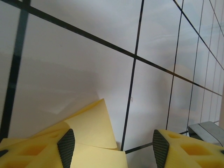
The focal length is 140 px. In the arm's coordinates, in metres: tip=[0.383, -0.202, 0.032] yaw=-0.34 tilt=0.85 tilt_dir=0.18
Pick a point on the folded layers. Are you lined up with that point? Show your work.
Folded layers: pixel (91, 129)
Spot straight below the gripper: (93, 126)
Error right in the picture: about -0.001 m
Error up in the picture: about -0.003 m
Picture right, in the arm's axes = (cos(yaw), sin(yaw)) = (cos(-0.34), sin(-0.34)) = (0.943, -0.333)
Picture up, in the arm's axes = (-sin(yaw), cos(yaw)) = (0.333, 0.943)
Move = error right * picture right + error up * picture up = -0.001 * (0.943, -0.333) + (-0.003) * (0.333, 0.943) = (-0.002, -0.002) m
Goal = tip + move = (0.383, -0.202) + (-0.002, -0.002) = (0.381, -0.204) m
Distance to move = sqrt((-0.002)^2 + (-0.002)^2) = 0.003 m
Lined up (within 0.02 m)? 0.003 < 0.02, so yes
